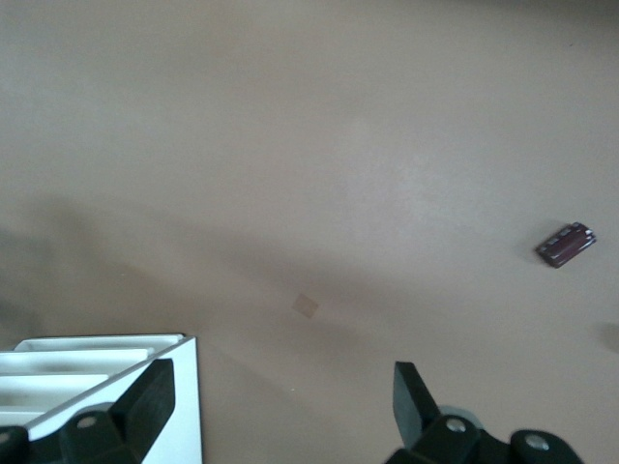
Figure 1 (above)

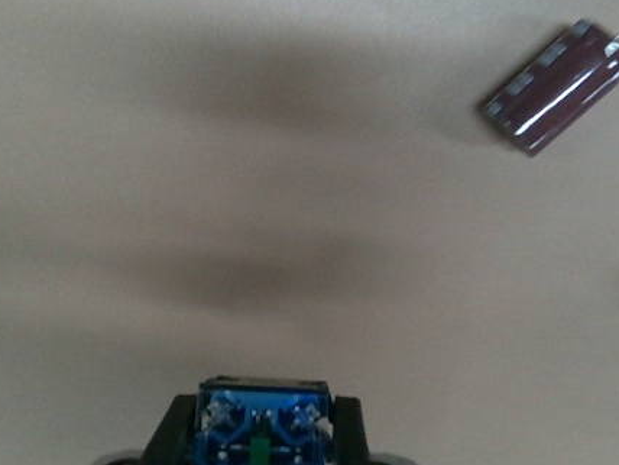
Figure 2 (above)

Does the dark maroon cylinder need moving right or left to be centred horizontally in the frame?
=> left
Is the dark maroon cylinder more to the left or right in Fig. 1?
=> right
